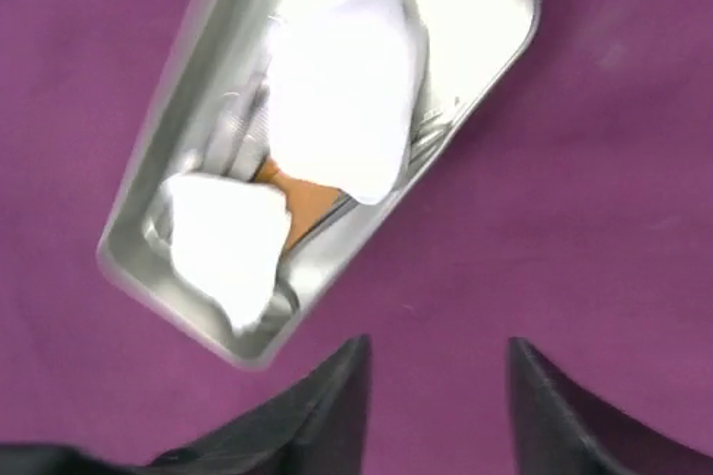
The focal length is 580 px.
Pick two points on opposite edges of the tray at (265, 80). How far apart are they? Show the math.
Physical span ≈ 10.0 cm
Opposite edges: (188, 18), (405, 191)
Span in pixels = √((405 − 188)² + (191 − 18)²) = 278 px
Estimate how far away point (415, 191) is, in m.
0.224
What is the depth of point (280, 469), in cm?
6.8
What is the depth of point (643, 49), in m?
0.180
